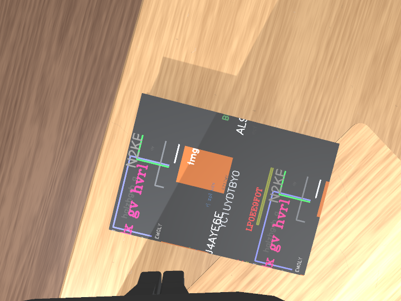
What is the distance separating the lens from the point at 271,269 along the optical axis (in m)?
0.319

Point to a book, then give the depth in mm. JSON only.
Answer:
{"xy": [222, 185], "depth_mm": 292}

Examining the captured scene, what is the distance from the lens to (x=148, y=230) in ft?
0.955

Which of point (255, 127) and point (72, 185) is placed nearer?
point (255, 127)

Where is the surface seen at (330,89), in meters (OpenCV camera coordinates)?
(0.118, -0.056, 0.313)

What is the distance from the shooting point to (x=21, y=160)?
1.023 metres

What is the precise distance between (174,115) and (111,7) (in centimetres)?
85.7

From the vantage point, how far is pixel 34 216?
1.032 m

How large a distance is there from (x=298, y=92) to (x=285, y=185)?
0.284ft

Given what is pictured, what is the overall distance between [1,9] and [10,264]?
0.756 metres

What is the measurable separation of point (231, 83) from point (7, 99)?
0.927 m

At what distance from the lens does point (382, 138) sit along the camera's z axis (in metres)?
0.317

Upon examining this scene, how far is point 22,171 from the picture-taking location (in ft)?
3.362

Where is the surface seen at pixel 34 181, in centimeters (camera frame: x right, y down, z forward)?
(-49.5, 9.2, 102.7)

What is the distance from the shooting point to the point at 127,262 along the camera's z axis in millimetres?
315

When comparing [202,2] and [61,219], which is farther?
[61,219]

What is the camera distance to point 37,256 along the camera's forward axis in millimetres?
1038
